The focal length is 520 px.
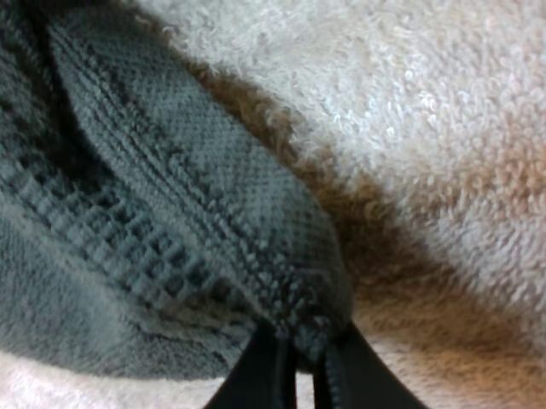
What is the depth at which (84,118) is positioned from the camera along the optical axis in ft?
0.45

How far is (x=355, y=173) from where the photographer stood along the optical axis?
0.12 m

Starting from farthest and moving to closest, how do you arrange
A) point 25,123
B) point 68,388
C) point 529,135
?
point 68,388, point 25,123, point 529,135

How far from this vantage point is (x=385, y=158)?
11.4 cm

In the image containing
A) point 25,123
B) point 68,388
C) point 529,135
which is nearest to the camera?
point 529,135

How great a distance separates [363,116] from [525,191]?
0.04 m

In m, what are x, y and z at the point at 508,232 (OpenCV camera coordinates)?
(0.046, 0.004, 0.105)

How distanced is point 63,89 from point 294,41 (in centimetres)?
6.5

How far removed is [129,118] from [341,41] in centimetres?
5.7

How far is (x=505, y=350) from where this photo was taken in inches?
4.47

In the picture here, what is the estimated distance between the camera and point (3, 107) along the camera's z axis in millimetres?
138

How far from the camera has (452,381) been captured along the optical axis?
122 mm

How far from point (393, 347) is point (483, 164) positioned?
0.05m

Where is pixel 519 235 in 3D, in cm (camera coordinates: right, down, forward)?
(4.8, 0.5, 10.4)

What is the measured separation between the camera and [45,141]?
0.14 meters

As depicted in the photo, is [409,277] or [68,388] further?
[68,388]

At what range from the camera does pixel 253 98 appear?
12.6 centimetres

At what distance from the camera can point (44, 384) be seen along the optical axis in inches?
8.24

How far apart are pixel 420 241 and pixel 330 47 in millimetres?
47

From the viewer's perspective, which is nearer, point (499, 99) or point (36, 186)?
point (499, 99)

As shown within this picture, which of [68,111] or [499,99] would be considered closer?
[499,99]

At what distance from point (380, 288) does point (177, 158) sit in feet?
0.19

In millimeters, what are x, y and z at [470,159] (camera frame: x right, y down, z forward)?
(38, -11, 105)
